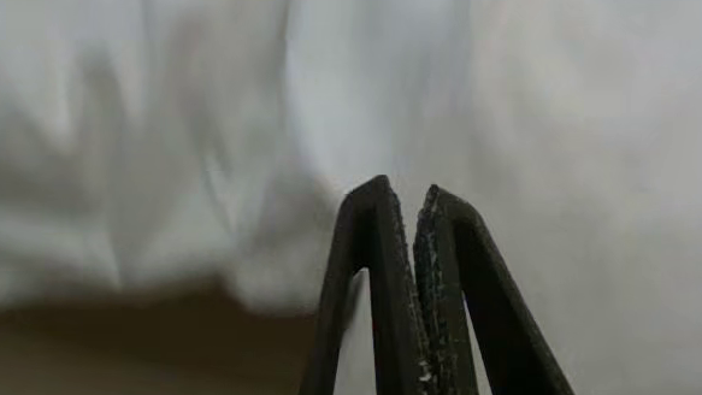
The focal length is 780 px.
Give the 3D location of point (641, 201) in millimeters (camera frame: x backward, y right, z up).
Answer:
(-340, 126, -2)

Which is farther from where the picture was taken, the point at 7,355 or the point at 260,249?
the point at 7,355

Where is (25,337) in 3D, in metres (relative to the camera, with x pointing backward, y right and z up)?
(-0.888, -0.374, -0.162)

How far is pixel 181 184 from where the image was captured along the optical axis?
476 millimetres

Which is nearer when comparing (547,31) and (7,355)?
(547,31)

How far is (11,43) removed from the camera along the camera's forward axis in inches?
17.12

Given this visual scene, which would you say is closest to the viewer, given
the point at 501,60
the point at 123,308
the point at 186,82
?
the point at 501,60

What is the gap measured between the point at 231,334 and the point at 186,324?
50mm

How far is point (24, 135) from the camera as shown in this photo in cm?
44.7

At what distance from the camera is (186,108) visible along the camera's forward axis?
17.76 inches

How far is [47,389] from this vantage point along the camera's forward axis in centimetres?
84.4

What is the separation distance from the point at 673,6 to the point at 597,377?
170 mm

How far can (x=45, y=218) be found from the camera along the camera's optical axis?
49.6 centimetres

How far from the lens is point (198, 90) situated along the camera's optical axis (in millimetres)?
445

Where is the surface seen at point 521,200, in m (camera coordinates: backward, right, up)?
(-0.343, 0.074, -0.002)

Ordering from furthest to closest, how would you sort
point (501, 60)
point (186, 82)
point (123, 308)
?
point (123, 308) > point (186, 82) > point (501, 60)

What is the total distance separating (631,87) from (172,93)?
244 mm

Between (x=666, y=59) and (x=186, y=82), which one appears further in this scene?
(x=186, y=82)

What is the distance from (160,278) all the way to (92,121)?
0.110 m

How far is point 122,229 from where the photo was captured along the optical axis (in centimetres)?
49.1

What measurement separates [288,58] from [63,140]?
14.5 cm

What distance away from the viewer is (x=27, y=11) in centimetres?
43.6

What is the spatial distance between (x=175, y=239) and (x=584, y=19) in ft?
0.907
